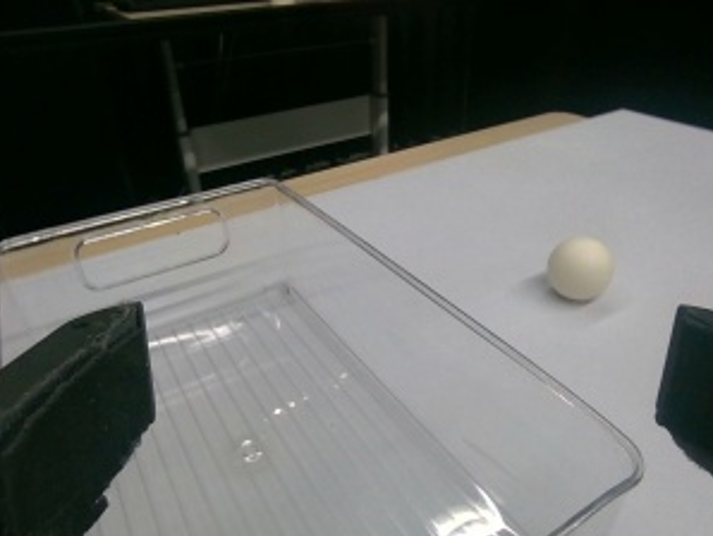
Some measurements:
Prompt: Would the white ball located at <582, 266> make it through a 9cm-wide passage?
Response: yes

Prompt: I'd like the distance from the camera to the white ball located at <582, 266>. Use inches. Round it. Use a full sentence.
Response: From the viewpoint of this photo, the white ball located at <582, 266> is 12in away.

